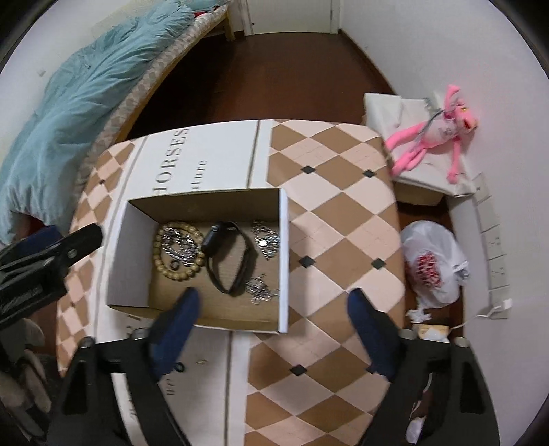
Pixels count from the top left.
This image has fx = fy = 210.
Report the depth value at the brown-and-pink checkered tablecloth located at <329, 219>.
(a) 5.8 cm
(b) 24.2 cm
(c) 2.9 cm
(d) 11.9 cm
b
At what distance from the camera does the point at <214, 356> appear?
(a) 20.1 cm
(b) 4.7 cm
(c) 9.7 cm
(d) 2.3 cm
a
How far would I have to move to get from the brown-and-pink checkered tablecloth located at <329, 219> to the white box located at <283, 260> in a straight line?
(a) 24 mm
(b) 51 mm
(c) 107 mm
c
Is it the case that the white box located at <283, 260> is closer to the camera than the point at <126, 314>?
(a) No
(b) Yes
b
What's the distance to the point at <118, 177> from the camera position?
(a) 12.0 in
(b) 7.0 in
a
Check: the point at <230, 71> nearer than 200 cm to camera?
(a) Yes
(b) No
a
